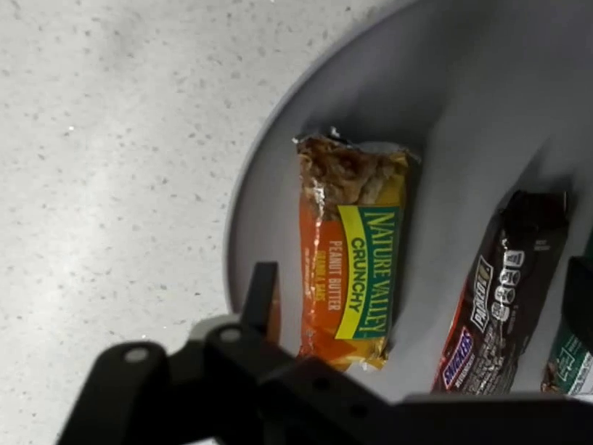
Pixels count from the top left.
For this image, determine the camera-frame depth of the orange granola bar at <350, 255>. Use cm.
22.1 cm
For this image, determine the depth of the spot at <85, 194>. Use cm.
24.7 cm
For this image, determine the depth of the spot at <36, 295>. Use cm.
27.4 cm
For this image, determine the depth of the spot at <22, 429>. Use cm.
31.6 cm
